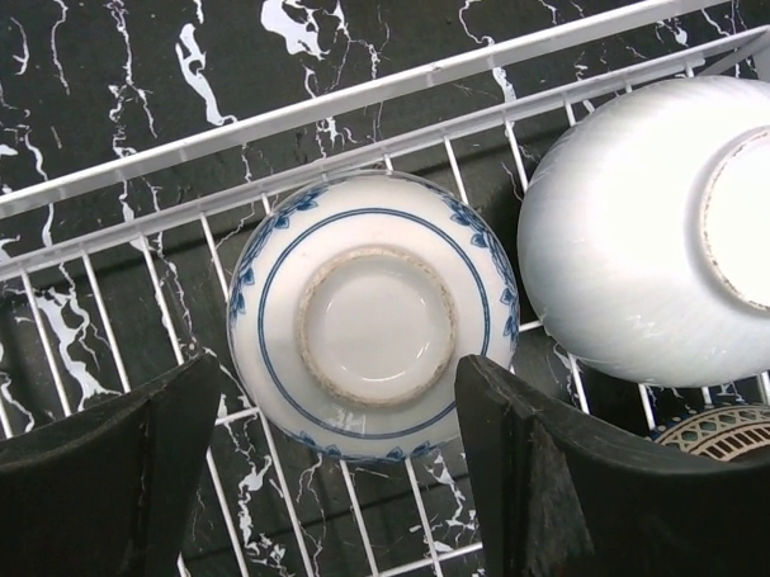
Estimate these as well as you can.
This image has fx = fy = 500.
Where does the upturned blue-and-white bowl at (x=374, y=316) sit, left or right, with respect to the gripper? Right.
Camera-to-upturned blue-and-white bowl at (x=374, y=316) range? ~148 millimeters.
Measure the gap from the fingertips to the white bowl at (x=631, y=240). ~100 millimeters.
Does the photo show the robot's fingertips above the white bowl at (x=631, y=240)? No.
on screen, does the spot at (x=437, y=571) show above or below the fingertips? Below.
